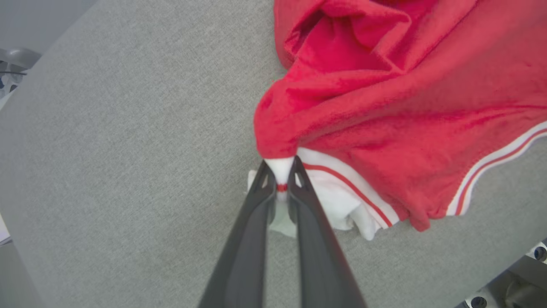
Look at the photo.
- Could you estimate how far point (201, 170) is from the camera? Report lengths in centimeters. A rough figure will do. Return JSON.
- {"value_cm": 19}
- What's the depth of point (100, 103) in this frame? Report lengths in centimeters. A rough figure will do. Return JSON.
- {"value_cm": 21}
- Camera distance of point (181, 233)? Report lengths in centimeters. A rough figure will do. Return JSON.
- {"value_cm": 19}
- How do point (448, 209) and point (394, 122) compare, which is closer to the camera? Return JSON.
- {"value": "point (394, 122)"}
